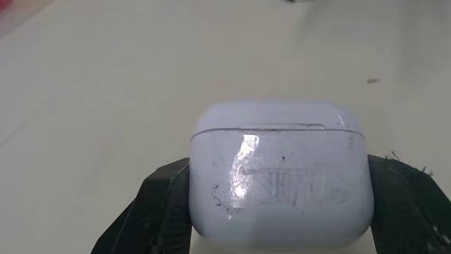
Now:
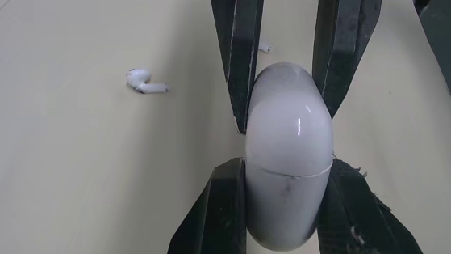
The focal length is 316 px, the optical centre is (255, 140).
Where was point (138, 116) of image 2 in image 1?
[290, 18]
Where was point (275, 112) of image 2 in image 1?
moved
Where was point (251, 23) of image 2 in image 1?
moved
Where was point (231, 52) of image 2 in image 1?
moved
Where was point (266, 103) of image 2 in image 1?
moved
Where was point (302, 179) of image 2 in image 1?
moved
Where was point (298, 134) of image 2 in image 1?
moved
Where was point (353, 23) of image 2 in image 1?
out of view
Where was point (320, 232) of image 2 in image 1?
on the gripper
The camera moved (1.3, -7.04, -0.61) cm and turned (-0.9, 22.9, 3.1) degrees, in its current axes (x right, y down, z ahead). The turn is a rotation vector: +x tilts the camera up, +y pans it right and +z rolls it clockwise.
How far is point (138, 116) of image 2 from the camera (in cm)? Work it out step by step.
Match in image 1: (290, 18)
Lens distortion: small
Without the rotation = (290, 18) rotated by (0.9, -22.9, -3.1) degrees = (153, 9)
Shift in y = 9 - 116 = -107 px
Pixels from centre = 9 - 140 = -131 px
Depth = (focal length × move down - pixels from centre × move ahead) / shift = (316 × (-7.04) - (-131) × (-0.61)) / (-107) = (-2224.64 - 79.91) / (-107) = -2304.55 / (-107) = 21.5 cm
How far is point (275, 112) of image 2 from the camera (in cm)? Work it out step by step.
Match in image 1: it moved, so can't triangulate
Estimated depth ≈ 6.9 cm
